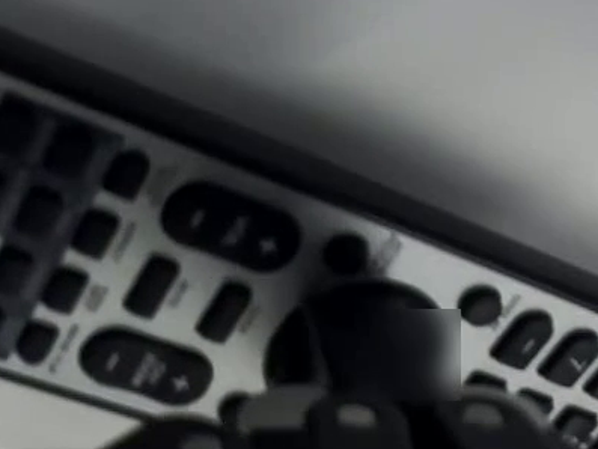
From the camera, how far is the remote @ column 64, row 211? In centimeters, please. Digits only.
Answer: 15.3
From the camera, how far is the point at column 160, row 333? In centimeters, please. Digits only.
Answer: 16.9
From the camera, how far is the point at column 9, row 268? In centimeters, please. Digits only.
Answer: 15.6
